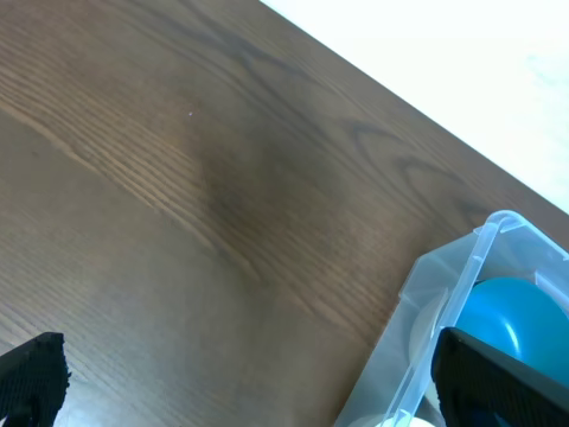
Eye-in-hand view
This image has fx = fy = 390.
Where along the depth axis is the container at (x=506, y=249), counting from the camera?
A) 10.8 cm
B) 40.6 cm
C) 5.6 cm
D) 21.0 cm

B) 40.6 cm

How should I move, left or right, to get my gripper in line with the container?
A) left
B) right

B) right

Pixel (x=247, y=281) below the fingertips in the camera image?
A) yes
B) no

B) no

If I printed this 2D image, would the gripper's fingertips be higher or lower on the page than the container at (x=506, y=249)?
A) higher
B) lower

B) lower

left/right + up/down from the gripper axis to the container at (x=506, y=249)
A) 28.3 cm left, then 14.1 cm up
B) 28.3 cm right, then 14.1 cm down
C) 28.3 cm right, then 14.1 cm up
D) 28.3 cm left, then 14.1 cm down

B) 28.3 cm right, then 14.1 cm down

